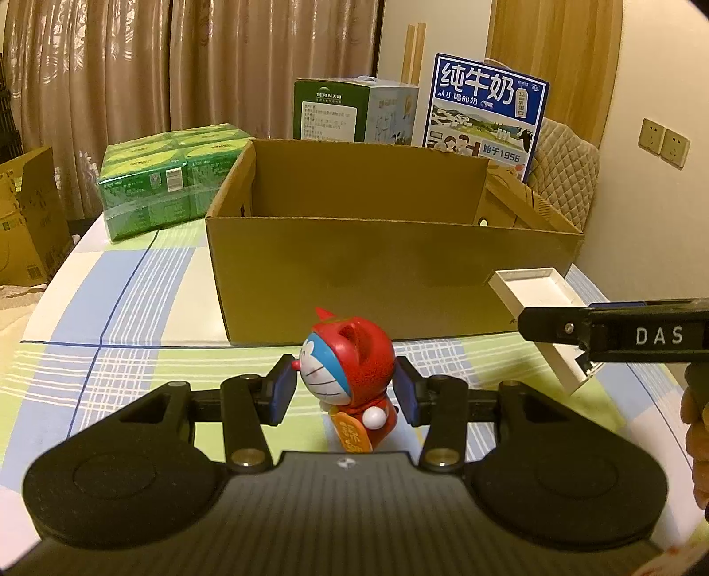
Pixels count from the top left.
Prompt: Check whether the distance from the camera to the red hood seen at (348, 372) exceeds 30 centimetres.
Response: no

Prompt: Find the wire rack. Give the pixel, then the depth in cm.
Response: I can't see the wire rack here.

